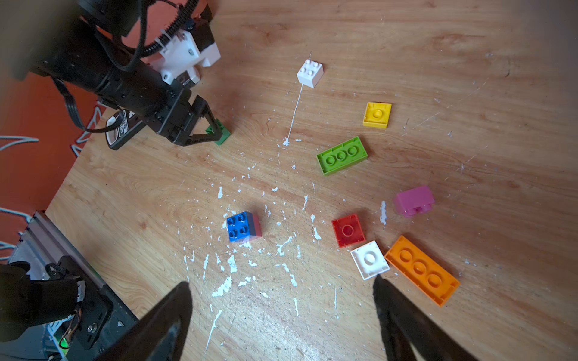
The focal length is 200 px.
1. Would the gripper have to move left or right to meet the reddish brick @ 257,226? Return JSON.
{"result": "left"}
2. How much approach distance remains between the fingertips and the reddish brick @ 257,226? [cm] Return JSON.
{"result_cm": 17.4}
